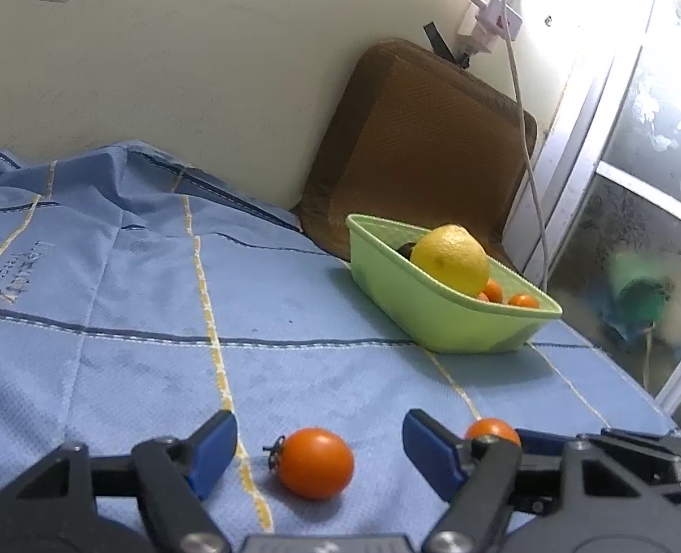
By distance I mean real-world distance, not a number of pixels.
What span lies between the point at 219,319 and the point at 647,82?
77.7cm

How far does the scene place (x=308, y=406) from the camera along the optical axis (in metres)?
0.206

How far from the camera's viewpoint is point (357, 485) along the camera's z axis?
167 millimetres

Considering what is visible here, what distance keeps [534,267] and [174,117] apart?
643 millimetres

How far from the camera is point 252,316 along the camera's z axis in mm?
269

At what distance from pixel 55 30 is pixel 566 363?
63.6 centimetres

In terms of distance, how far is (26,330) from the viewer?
173 mm

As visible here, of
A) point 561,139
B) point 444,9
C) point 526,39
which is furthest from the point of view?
point 561,139

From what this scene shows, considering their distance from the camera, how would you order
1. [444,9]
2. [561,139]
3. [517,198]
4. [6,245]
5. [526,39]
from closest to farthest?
[6,245] < [444,9] < [526,39] < [561,139] < [517,198]

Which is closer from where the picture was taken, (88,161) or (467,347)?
(467,347)

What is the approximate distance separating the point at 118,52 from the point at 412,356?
411 mm

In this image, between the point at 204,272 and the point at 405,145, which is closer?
the point at 204,272

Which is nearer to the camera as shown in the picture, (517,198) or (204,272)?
(204,272)

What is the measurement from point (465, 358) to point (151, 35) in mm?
436

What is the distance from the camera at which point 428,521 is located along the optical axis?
160 millimetres

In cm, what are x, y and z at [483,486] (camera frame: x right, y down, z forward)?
(2.9, 4.1, 7.3)

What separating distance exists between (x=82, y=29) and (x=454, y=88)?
1.504 ft

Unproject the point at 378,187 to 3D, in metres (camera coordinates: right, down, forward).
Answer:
(0.051, -0.119, 0.551)

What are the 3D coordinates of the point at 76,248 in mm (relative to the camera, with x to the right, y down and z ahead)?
(-191, -25, 263)

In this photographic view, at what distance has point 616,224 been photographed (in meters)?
0.607

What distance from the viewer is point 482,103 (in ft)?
1.800

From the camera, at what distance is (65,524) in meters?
0.052

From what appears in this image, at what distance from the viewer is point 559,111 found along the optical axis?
652 mm
